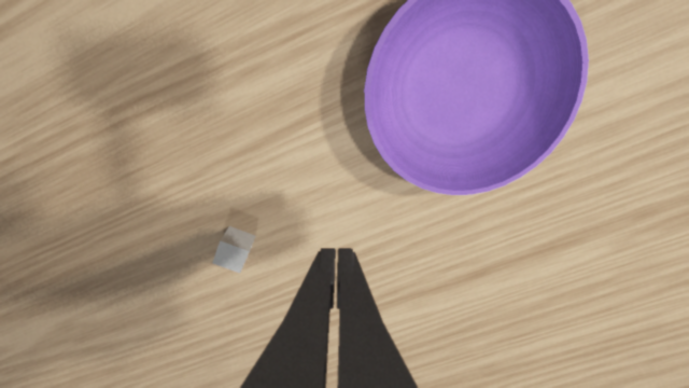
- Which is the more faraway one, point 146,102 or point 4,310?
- Point 4,310 is further.
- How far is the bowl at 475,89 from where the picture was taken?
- Roughly 205 mm.
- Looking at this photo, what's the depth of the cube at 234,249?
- Its depth is about 233 mm.
